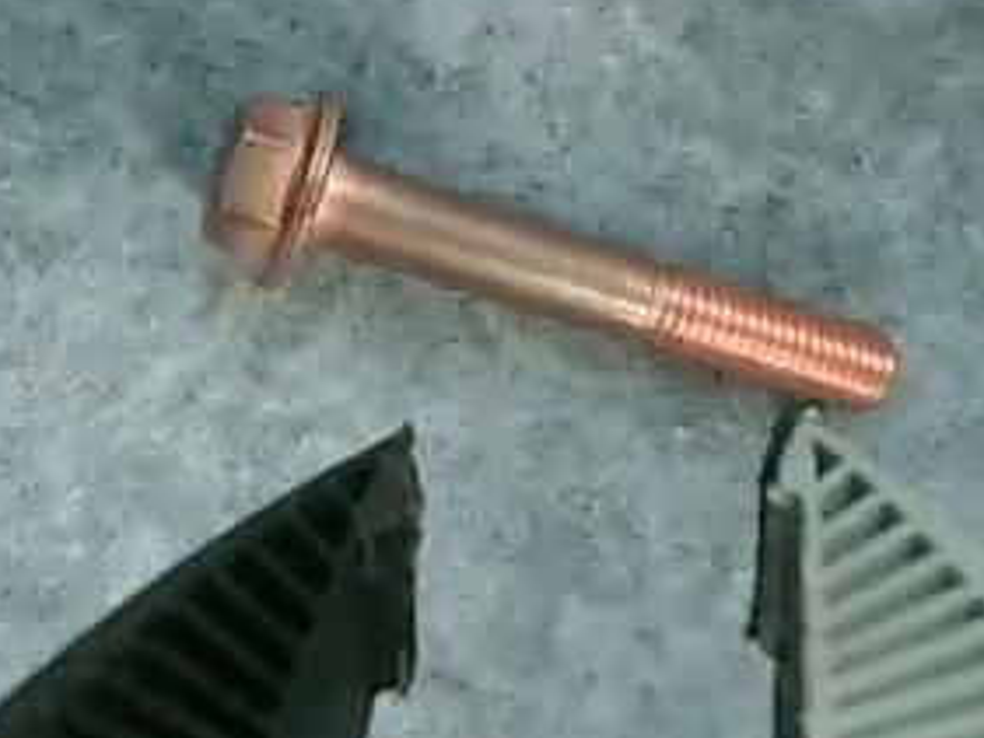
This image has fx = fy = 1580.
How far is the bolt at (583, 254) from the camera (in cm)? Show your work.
Real span: about 6.5 cm
Edge pixels: (219, 170), (813, 308)
Span in pixels = sqrt((813 - 219)^2 + (308 - 170)^2) = 610 px
Depth = focal length * real span / span in pixels = 1580 * 6.5 / 610 = 16.8 cm
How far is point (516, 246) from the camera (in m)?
0.163
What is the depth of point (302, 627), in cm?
11.3
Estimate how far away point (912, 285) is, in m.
0.176
